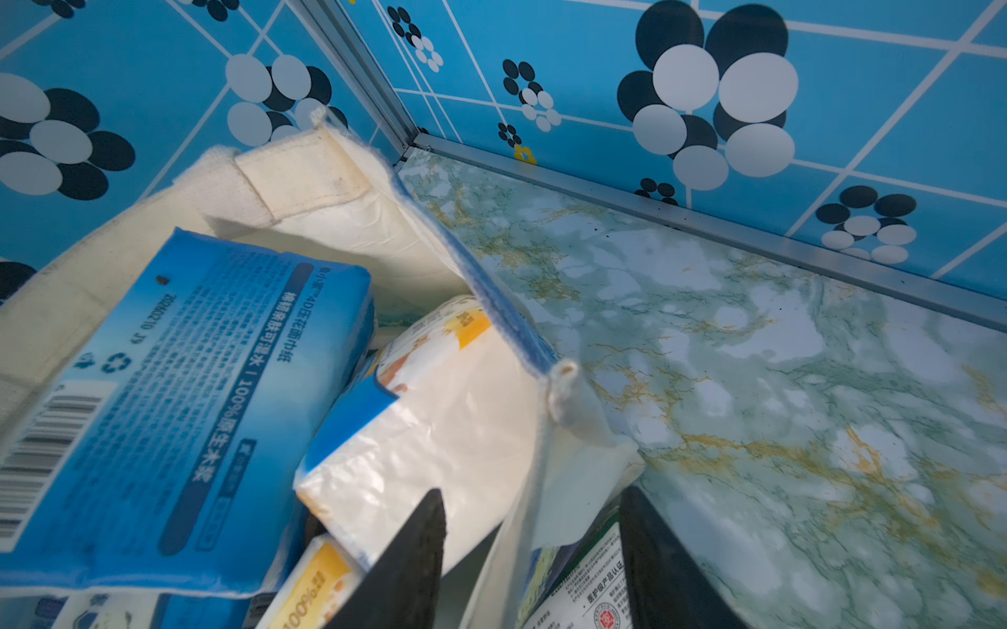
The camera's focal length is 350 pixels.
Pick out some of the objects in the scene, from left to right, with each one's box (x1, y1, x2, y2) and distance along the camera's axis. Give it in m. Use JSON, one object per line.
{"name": "blue tissue pack", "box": [0, 230, 374, 598], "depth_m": 0.128}
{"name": "yellow and white package", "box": [256, 535, 363, 629], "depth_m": 0.133}

